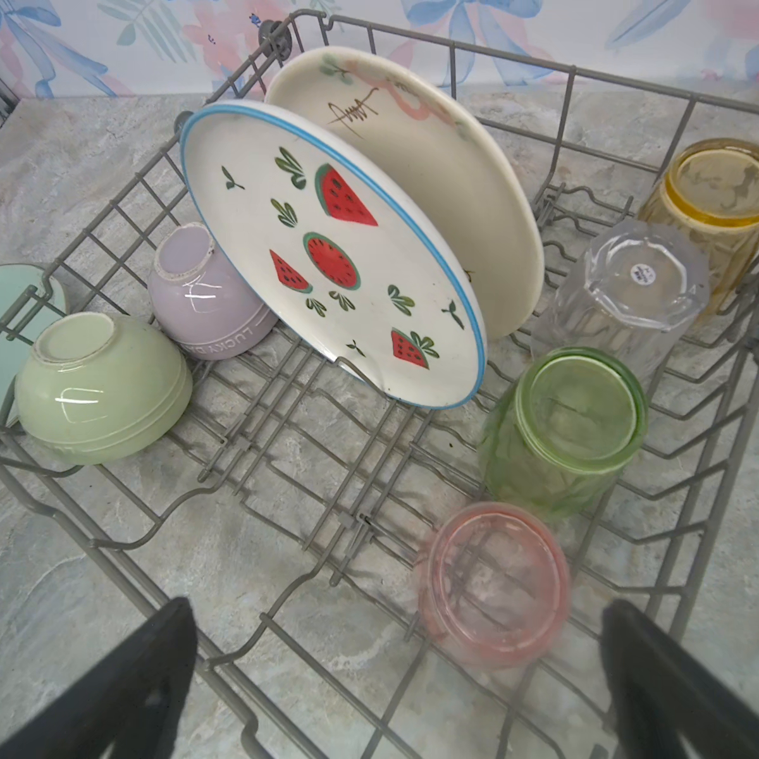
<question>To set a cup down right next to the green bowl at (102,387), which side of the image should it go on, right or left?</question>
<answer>left</answer>
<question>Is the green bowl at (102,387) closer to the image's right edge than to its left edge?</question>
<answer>no</answer>
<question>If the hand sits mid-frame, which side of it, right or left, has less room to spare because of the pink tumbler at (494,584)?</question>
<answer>right</answer>
